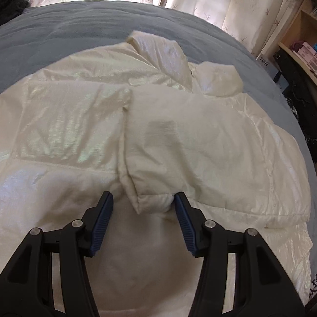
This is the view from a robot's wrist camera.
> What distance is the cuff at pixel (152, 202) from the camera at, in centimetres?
10.9
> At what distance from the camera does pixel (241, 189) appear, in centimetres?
14.3
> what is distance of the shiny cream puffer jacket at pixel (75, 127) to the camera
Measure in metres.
0.118
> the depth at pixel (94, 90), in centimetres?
13.5
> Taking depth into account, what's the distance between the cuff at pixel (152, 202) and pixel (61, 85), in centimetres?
15.3
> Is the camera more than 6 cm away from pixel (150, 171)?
yes
